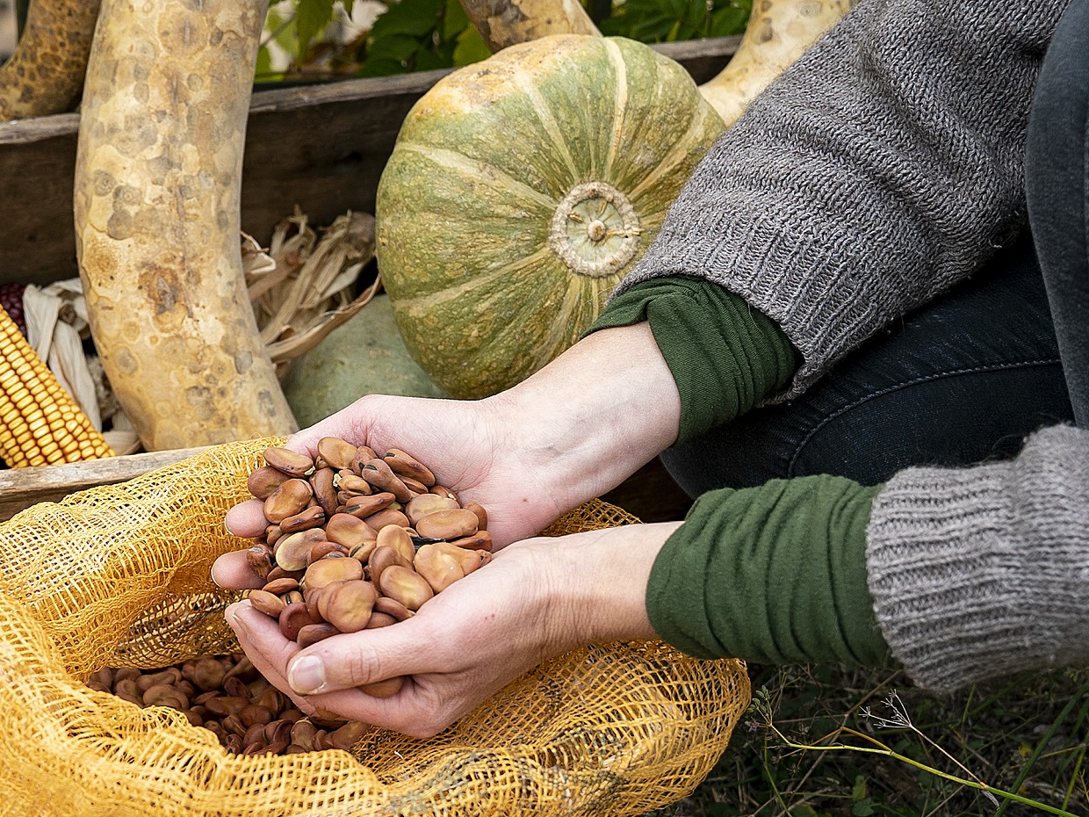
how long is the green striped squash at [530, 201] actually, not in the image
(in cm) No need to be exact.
20 cm.
